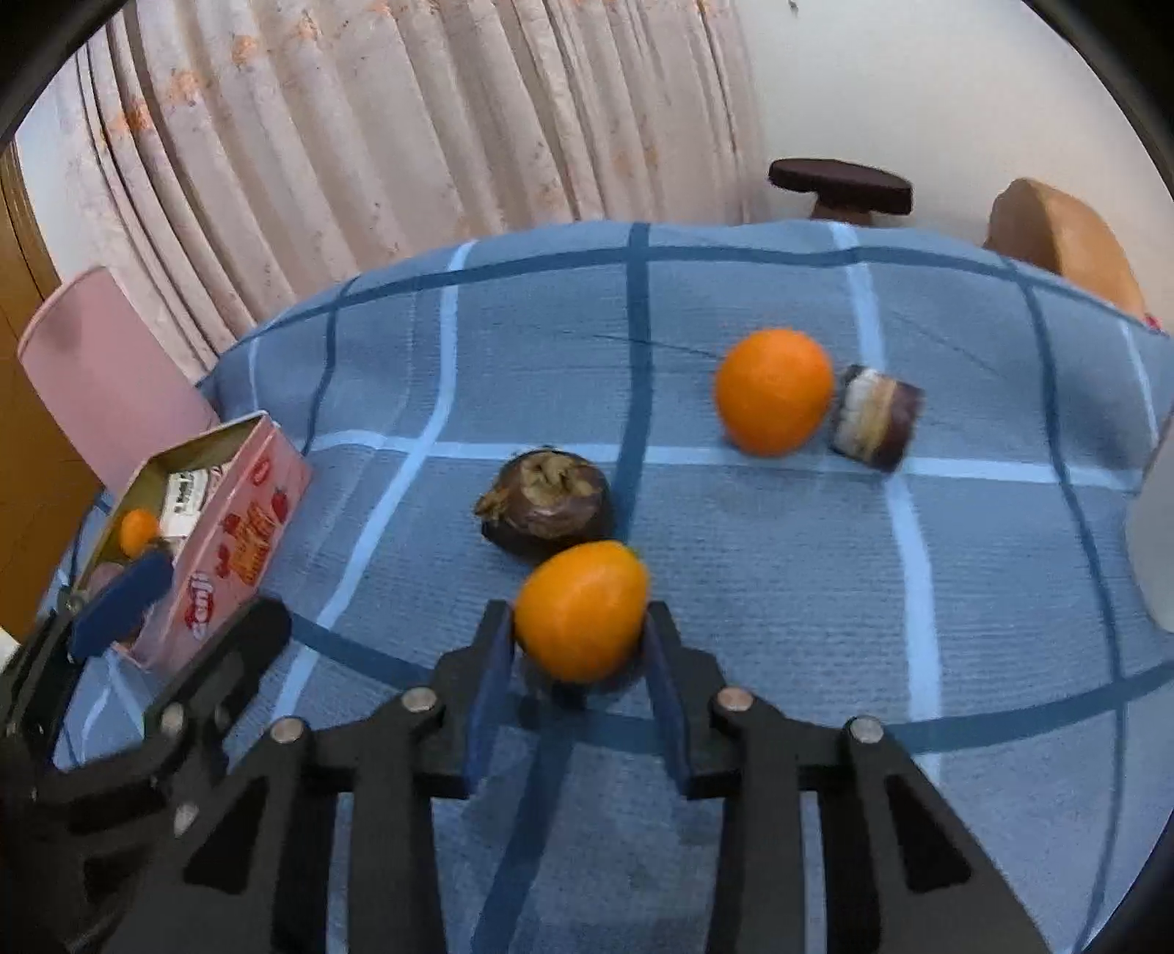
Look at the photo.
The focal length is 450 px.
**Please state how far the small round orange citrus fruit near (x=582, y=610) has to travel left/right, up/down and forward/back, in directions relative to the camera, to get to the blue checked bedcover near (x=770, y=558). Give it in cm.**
Right by 6.2 cm, up by 0.9 cm, forward by 2.8 cm

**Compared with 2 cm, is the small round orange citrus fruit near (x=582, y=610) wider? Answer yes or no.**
Yes

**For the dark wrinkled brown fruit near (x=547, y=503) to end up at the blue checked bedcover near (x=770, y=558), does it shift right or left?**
Right

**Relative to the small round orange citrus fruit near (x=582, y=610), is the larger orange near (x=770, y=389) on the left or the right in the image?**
Right

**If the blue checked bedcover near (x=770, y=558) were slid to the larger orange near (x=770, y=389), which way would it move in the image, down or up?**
Up

